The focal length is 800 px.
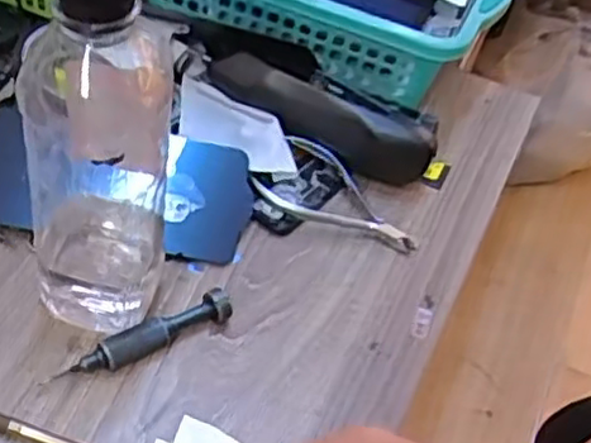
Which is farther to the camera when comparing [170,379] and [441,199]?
[441,199]

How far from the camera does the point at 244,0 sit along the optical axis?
0.522 meters

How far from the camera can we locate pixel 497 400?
1.303 m

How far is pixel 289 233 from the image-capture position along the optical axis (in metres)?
0.472

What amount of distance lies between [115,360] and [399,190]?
21.2 cm

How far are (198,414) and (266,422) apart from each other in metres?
0.034

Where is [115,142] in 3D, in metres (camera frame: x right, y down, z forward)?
(-0.084, -0.037, 0.372)

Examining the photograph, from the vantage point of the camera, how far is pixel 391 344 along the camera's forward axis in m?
0.436

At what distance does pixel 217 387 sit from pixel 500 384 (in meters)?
1.014

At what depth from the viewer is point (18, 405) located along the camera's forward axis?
366 millimetres

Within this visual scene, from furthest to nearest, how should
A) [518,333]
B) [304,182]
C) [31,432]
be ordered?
1. [518,333]
2. [304,182]
3. [31,432]

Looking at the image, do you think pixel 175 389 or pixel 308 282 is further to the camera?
pixel 308 282

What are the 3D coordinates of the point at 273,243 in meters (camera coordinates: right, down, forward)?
(-0.013, 0.013, 0.467)

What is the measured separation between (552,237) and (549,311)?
0.534ft

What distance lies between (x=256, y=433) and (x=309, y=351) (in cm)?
5.7

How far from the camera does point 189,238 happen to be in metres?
0.449

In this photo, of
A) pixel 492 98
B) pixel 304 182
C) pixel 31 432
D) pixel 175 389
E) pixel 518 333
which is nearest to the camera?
pixel 31 432

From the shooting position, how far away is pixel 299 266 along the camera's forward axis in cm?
46.0

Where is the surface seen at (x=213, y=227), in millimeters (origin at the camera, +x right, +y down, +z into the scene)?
(-47, 3, 458)

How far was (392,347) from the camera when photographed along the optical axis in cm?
43.5

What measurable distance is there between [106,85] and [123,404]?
15.1 centimetres

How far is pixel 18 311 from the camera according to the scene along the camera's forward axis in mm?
402

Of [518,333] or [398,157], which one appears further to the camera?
[518,333]
